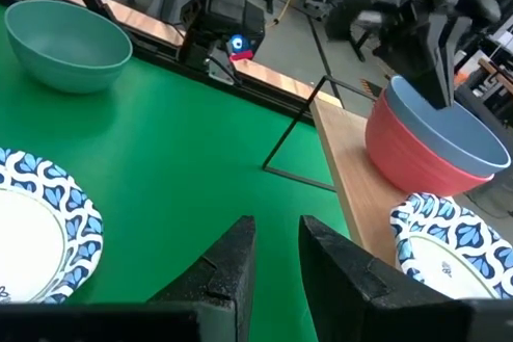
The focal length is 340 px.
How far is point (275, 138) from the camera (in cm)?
63.0
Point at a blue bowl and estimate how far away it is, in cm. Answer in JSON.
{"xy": [458, 151], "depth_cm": 30.9}
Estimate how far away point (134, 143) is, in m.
0.460
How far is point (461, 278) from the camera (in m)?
0.324
